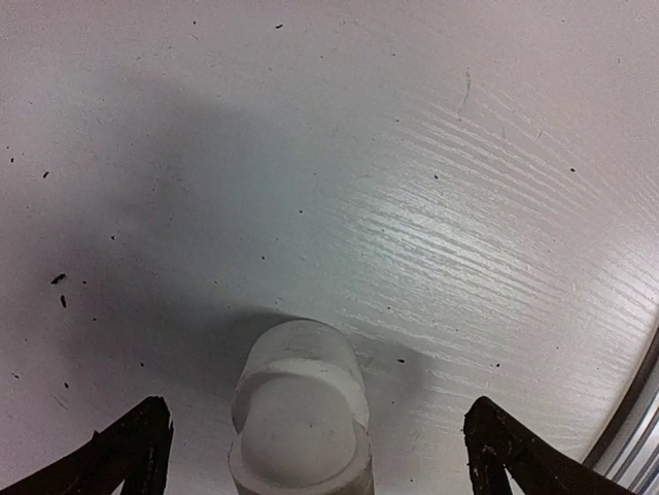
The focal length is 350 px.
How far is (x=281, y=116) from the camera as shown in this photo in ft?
0.337

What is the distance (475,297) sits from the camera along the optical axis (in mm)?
110

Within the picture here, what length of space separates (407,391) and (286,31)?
12.8 cm

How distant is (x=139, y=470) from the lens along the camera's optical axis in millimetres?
75

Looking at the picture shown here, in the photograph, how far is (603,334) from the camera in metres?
0.113

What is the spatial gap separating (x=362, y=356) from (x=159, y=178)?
88 mm

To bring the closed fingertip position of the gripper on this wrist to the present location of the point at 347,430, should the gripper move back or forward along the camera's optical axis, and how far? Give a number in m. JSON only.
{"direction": "back", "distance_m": 0.024}

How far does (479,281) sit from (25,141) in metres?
0.179

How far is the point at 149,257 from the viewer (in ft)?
0.350

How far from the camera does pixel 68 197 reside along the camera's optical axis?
10.4 cm

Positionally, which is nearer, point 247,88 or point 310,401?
point 310,401

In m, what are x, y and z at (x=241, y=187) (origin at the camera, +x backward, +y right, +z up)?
(-0.105, -0.024, 0.017)

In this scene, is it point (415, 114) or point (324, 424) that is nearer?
point (324, 424)

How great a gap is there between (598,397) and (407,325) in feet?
0.367

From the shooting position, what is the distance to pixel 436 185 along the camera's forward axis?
10.6 cm

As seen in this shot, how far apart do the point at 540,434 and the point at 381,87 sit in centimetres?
15.6

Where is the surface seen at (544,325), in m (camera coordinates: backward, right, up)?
(-0.112, 0.085, -0.032)

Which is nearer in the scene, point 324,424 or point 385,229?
point 324,424

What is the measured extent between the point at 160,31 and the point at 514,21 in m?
0.129

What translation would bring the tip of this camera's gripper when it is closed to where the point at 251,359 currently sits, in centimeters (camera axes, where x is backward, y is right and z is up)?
(-0.1, -2.0, 1.8)

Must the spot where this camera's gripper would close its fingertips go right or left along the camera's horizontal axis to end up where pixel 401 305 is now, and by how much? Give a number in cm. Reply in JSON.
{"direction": "right", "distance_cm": 2.6}

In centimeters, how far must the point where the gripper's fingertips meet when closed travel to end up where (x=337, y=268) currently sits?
4.6

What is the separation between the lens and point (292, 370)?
0.082 metres

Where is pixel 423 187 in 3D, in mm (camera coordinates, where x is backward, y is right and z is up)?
(-106, 32, 17)

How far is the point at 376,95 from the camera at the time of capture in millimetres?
103
